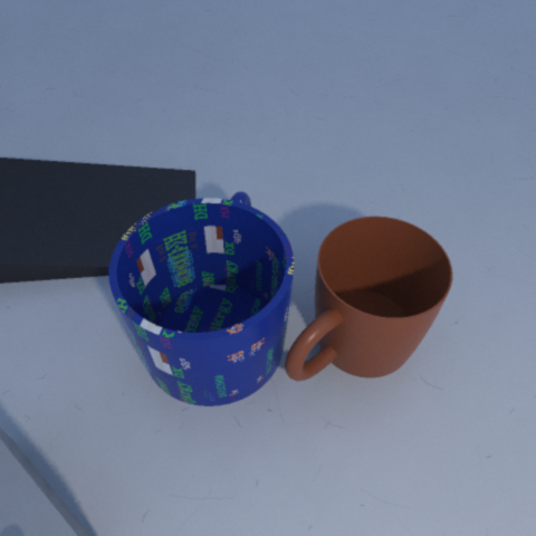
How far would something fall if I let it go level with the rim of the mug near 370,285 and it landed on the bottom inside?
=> Roughly 2.7 inches
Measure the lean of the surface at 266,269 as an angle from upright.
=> Roughly 2 degrees
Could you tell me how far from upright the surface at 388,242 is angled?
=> Roughly 2 degrees
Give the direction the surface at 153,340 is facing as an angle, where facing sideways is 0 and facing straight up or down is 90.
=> Roughly 1 degree
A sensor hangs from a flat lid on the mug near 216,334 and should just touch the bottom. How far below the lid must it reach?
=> Roughly 3.0 inches
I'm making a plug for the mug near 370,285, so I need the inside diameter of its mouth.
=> Roughly 2.8 inches
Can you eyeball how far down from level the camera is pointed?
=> Roughly 51 degrees
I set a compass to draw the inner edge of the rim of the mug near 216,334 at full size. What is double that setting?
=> Roughly 3.6 inches
